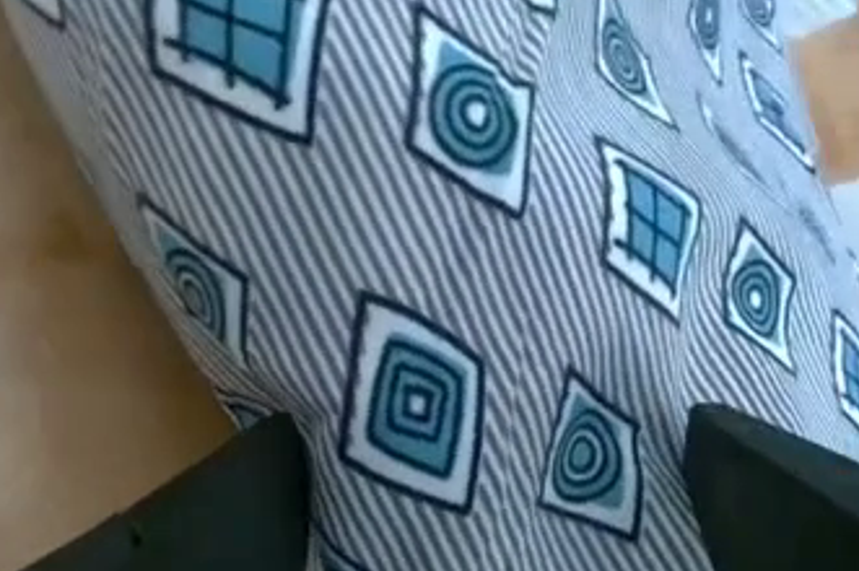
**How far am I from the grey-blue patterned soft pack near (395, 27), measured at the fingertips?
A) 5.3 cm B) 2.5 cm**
A)

